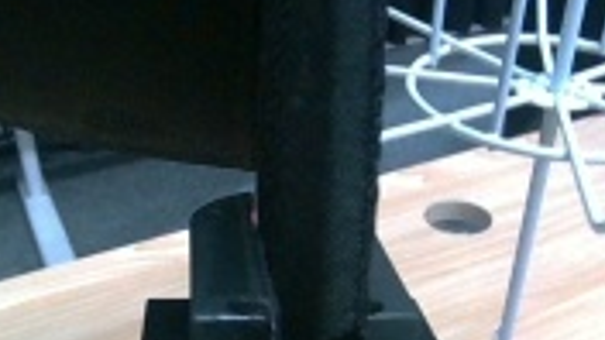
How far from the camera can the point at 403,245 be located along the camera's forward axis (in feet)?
1.820

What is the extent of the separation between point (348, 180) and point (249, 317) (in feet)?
0.062

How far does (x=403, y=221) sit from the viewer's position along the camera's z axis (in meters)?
0.584

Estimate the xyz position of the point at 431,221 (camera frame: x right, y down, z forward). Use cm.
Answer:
(9.6, 4.0, 58.4)

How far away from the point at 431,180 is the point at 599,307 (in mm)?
187

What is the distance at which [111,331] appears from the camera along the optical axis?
18.16 inches

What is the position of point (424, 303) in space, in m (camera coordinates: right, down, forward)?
(0.078, 0.088, 0.494)

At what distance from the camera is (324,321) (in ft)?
0.245

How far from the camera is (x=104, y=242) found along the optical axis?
1.682 m

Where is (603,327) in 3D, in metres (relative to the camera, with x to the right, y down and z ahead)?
(0.181, 0.097, 0.474)

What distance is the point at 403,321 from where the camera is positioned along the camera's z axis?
3.27 inches

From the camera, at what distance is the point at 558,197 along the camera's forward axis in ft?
2.024

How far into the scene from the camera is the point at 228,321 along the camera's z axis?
0.255 feet

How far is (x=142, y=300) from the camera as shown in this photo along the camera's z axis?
49.0 cm

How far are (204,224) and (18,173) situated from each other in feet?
6.422
